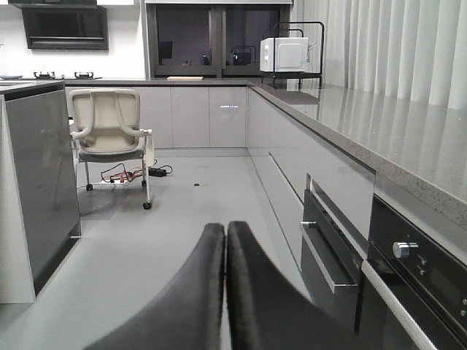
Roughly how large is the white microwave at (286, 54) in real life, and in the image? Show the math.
Physical span ≈ 37.2 cm
Opposite edges: (260, 54), (307, 54)
Span in the image = 307 − 260 = 47 px
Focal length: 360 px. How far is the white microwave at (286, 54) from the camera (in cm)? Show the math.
Distance from the camera = focal length × physical span / span in the image = 360 × 37.2 / 47 = 284.9 cm
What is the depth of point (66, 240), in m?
1.99
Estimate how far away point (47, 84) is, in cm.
179.9
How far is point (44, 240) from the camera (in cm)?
170.0
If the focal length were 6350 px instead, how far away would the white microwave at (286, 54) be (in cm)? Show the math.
Distance from the camera = focal length × physical span / span in the image = 6350 × 37.2 / 47 = 5026.0 cm
